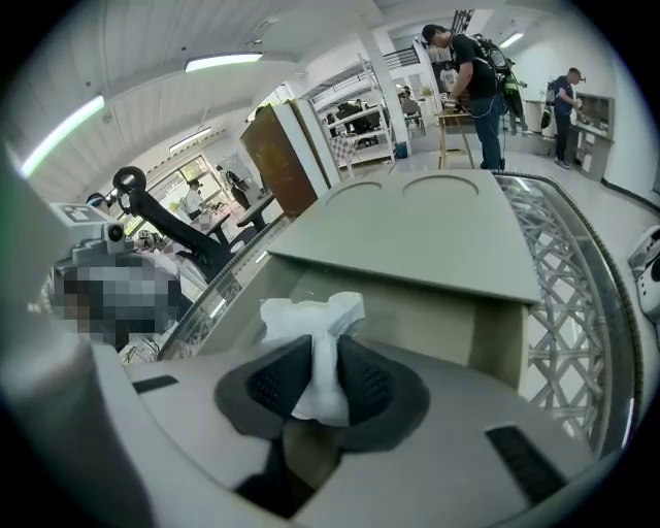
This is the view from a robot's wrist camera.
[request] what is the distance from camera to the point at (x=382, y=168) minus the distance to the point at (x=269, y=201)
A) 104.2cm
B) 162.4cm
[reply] B
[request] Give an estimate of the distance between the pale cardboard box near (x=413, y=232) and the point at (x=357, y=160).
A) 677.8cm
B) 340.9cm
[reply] B
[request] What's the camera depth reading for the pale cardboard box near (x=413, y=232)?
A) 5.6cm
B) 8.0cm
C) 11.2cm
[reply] C
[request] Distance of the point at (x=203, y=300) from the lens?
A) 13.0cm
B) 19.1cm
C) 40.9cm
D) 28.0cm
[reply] D
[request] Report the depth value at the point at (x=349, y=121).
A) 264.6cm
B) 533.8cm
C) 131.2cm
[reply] A
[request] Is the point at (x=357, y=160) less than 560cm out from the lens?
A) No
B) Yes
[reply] B
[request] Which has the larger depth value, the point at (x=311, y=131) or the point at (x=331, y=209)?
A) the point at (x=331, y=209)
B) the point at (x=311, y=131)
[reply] B
